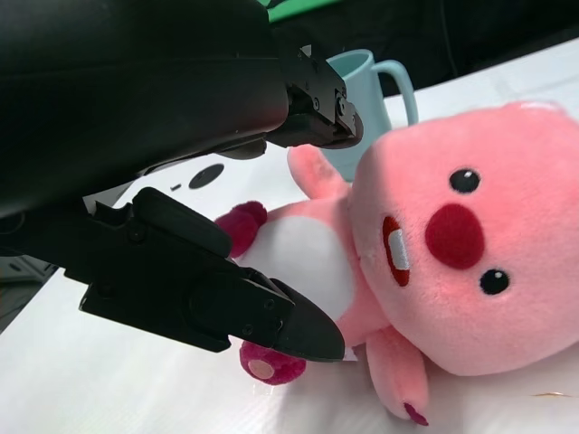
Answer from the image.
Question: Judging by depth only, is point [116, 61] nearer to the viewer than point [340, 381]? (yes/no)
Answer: yes

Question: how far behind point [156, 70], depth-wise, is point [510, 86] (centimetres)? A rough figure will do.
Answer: 30 centimetres

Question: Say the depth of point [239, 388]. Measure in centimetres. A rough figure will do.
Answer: 22 centimetres

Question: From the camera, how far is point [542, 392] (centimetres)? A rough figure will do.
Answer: 16 centimetres

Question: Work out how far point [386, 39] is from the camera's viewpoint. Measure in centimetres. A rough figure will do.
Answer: 62 centimetres

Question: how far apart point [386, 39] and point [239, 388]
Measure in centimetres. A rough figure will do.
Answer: 60 centimetres

